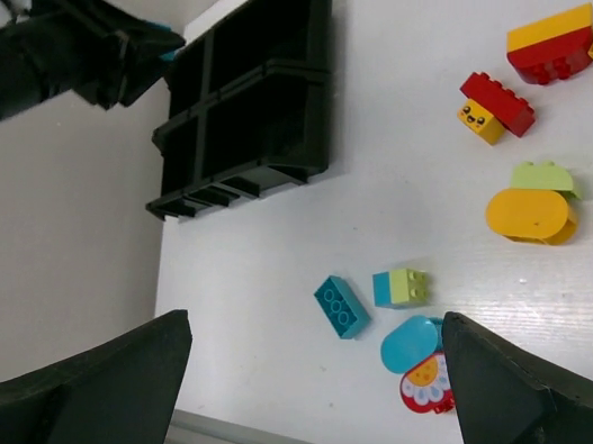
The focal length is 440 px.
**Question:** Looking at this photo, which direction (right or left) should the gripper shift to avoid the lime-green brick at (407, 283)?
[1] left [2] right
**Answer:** 1

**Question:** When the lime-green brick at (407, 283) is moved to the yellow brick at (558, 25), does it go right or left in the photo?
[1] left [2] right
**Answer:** 2

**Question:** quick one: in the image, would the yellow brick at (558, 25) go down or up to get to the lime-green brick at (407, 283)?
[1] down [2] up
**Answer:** 1

